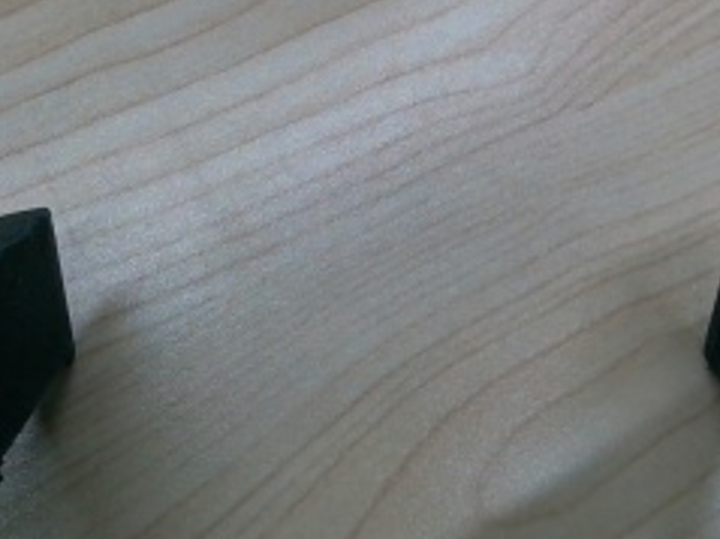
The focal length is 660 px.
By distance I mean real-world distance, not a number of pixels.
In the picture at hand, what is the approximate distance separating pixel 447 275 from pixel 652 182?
0.125 feet

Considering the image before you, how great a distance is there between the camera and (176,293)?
3.83 inches

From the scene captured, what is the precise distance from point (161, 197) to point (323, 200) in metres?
0.026

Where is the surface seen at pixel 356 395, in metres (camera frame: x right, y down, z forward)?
(-0.001, 0.018, 0.093)

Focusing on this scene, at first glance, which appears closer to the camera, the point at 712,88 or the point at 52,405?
the point at 52,405

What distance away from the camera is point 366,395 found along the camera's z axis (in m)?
0.093

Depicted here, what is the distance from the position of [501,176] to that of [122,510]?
75 mm

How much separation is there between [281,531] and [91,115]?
7.3 centimetres

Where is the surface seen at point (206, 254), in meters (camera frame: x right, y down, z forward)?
(-0.024, -0.002, 0.100)

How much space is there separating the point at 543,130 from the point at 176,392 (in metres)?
0.072

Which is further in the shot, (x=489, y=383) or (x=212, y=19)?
(x=212, y=19)

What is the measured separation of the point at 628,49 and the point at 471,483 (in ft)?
0.263

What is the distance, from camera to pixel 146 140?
4.19 inches

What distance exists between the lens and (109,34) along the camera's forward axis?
11.4 cm

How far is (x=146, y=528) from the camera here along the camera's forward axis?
0.282 ft

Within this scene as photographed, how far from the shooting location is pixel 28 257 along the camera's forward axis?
7.4 cm

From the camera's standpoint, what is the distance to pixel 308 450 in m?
0.090

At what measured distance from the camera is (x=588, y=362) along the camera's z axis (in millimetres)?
96

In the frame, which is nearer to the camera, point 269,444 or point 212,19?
point 269,444

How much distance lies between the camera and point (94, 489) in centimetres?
8.7

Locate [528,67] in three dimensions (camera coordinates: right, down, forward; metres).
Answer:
(0.029, -0.035, 0.114)
